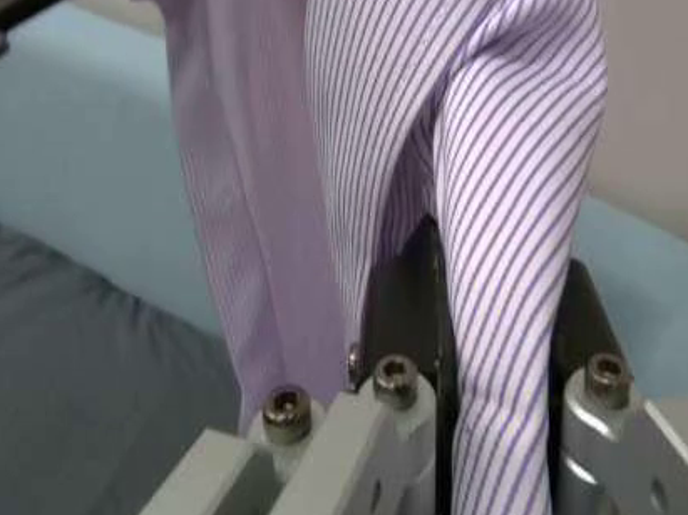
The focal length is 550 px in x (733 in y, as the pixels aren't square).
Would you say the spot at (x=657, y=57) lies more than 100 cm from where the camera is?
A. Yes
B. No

B. No

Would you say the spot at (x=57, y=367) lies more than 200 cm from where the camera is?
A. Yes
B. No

B. No

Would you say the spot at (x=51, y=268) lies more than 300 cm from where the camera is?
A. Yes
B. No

B. No

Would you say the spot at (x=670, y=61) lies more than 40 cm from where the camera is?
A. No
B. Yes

B. Yes

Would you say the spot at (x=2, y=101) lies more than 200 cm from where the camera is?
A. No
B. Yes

A. No

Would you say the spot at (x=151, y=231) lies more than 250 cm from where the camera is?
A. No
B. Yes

A. No

